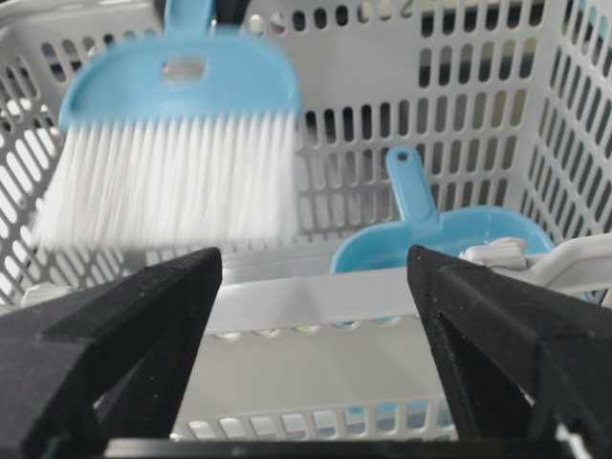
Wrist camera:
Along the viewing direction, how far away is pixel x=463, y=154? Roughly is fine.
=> 19 inches
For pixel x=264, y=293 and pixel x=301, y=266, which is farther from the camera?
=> pixel x=301, y=266
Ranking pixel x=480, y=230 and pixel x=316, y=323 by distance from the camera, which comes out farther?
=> pixel x=480, y=230
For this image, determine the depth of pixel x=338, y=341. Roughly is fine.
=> 9 inches
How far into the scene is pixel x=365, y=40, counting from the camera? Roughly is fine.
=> 17 inches
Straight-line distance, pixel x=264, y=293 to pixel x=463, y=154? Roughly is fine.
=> 12 inches
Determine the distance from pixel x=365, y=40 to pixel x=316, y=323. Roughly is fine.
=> 11 inches
